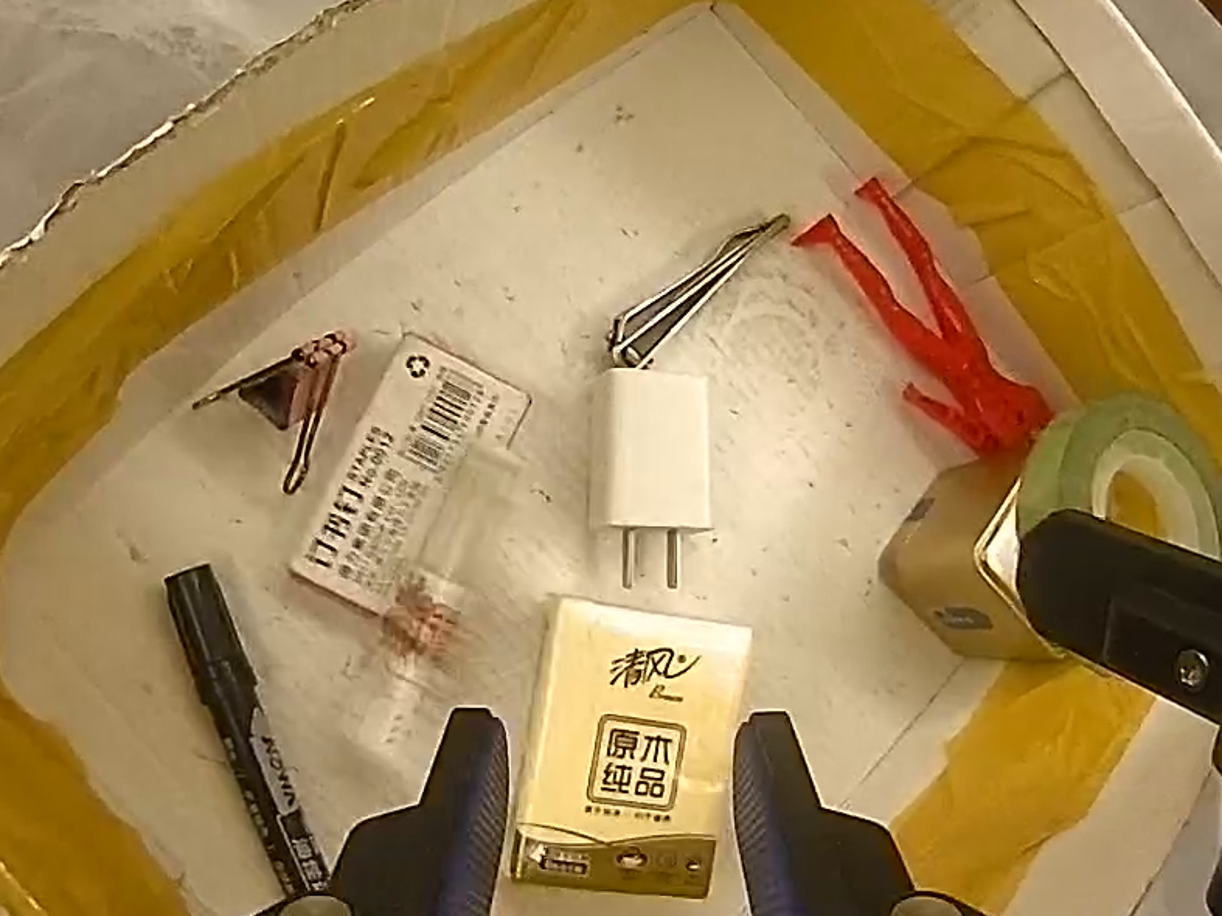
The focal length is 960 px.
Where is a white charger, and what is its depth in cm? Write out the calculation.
Location: (656, 415)
Edge pixels: (593, 477), (708, 477)
Size in pixels = 708 - 593 = 115 px
Physical size ~ 3.1 cm
Distance from the camera = focal length * physical size / size in pixels = 960 * 3.1 / 115 = 25.9 cm
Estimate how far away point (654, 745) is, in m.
0.237
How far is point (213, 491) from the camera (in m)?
0.235
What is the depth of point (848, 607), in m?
0.287
